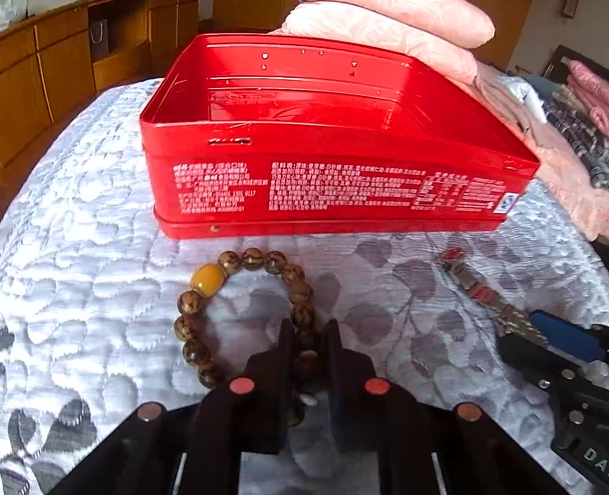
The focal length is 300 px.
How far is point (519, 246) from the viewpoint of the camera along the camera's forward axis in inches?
7.70

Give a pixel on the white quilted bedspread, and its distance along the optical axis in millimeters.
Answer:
(78,249), 136 millimeters

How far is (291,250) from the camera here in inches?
6.23

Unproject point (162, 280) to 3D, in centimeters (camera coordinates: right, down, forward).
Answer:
(-6.9, 1.6, 13.5)

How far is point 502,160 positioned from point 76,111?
1.805 metres

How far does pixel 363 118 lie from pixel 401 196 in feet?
0.668

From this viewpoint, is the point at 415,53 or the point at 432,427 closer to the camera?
the point at 432,427

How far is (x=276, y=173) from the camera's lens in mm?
130

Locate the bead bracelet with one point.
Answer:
(243,313)

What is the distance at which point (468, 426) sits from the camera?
56 mm

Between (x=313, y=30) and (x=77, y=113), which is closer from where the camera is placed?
(x=313, y=30)

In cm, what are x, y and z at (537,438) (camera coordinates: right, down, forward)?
(12.4, 10.0, 9.9)

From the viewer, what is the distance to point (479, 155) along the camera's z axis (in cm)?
13.9

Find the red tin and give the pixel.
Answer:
(332, 171)

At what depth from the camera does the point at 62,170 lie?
0.176 meters

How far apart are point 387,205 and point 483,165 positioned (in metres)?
0.063

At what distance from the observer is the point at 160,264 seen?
0.140 meters

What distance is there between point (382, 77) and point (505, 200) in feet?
0.725

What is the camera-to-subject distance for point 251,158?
0.400 feet

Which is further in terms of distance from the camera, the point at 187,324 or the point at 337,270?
the point at 337,270
